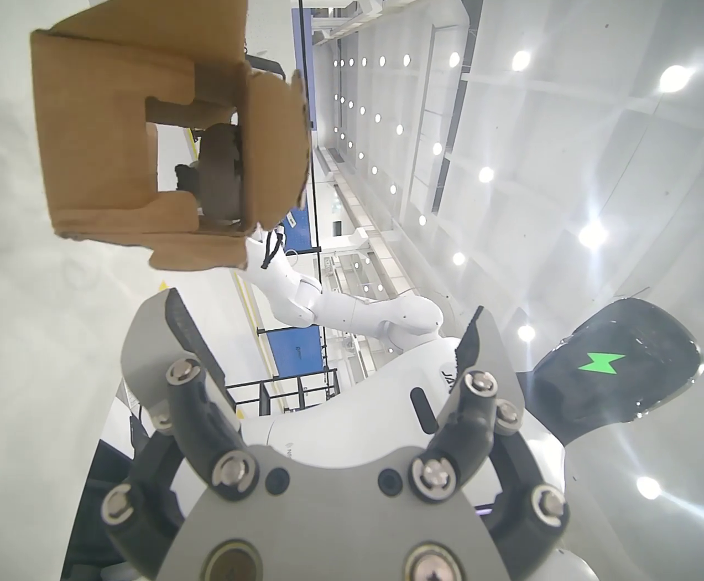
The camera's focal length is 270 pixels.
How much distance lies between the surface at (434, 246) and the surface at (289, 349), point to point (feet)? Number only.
12.2
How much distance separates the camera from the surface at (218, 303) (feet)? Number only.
8.5
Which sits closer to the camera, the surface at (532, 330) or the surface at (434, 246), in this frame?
surface at (532, 330)
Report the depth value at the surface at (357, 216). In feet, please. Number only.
23.3
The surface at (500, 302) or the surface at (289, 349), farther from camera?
surface at (500, 302)
